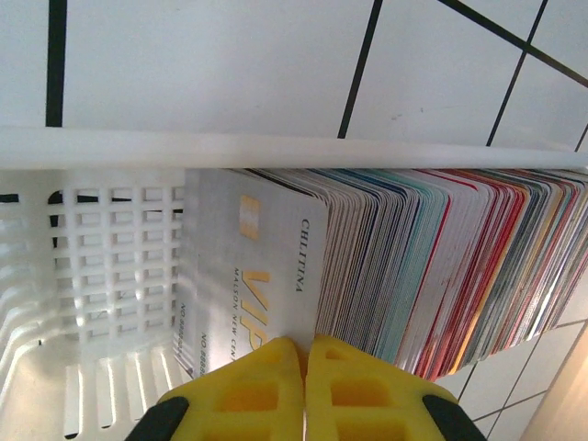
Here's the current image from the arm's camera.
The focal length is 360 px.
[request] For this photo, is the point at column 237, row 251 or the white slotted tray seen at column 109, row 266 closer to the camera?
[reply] The point at column 237, row 251, by the look of it.
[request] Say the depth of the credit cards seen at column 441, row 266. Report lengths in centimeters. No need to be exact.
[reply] It's about 12 cm away.
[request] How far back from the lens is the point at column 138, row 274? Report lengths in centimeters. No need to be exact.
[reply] Somewhere near 13 cm.
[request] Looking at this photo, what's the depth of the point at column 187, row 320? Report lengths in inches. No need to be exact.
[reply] Approximately 5 in.
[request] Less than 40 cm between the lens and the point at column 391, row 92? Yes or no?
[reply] Yes
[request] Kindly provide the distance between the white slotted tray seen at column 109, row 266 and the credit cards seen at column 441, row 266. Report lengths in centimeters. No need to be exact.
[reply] About 11 cm apart.
